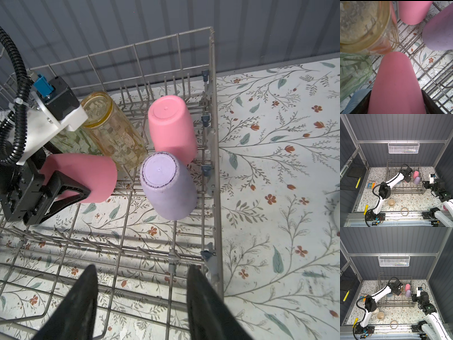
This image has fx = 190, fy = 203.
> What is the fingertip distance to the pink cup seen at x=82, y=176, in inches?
The pink cup seen at x=82, y=176 is 7.8 in away.
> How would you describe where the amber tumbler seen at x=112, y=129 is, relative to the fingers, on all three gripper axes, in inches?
To get to the amber tumbler seen at x=112, y=129: 1.6 in left, 0.2 in up and 8.5 in forward.
